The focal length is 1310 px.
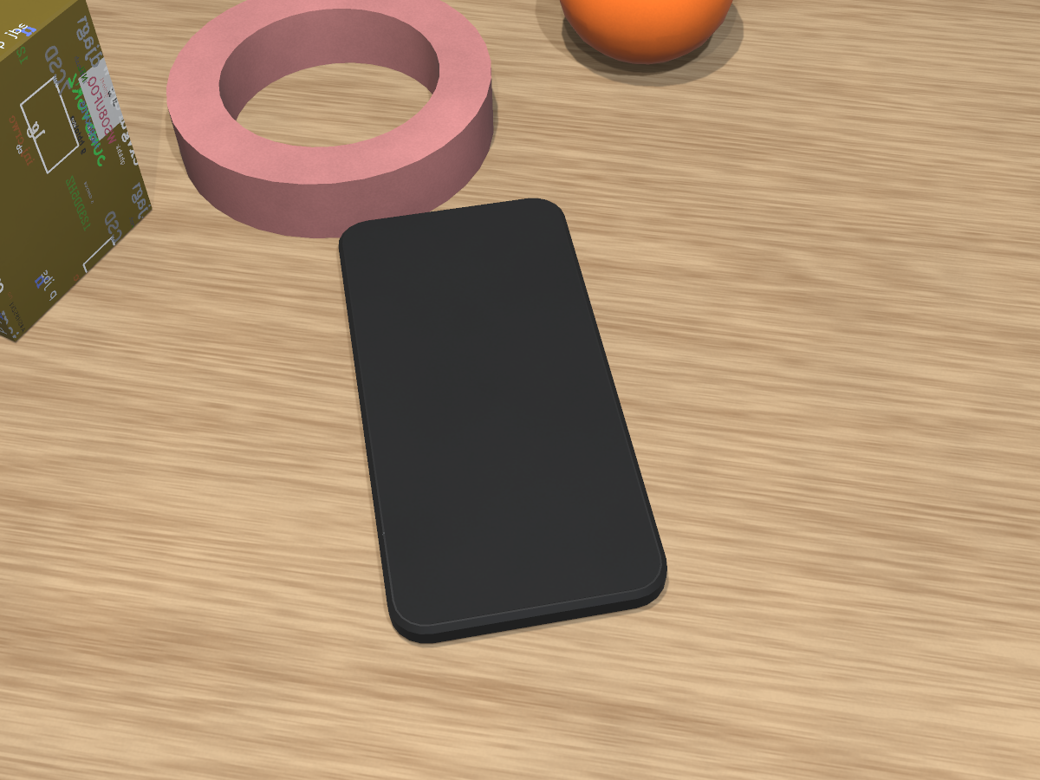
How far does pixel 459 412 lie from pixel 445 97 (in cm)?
12.4

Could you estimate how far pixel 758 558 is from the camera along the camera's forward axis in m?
0.356

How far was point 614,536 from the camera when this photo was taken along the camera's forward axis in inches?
13.82

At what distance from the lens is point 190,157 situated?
437 millimetres

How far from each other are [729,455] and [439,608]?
0.320 ft

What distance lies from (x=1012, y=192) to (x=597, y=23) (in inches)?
6.05

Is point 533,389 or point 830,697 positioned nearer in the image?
point 830,697

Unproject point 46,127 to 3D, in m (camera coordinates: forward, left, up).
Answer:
(0.386, 0.139, 0.077)

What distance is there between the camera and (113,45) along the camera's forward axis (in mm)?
504

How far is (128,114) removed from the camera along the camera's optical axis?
478 mm

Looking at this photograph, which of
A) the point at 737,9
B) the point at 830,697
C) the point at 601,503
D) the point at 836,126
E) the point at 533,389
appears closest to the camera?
the point at 830,697

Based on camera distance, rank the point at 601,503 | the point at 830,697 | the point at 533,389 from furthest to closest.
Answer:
the point at 533,389
the point at 601,503
the point at 830,697

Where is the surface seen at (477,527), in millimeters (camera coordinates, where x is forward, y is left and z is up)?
(354, 11, -37)

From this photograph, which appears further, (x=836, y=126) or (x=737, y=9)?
(x=737, y=9)

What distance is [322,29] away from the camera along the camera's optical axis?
48.2 centimetres

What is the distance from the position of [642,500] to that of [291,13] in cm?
23.4

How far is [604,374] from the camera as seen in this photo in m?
0.386

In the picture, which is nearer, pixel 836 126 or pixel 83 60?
pixel 83 60

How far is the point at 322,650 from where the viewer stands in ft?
1.117

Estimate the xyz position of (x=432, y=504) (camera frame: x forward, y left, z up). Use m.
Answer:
(0.358, 0.024, -0.031)

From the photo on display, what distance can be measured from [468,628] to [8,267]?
18.0 centimetres

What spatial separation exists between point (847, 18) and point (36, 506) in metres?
0.345

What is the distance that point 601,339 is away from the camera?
0.406 metres
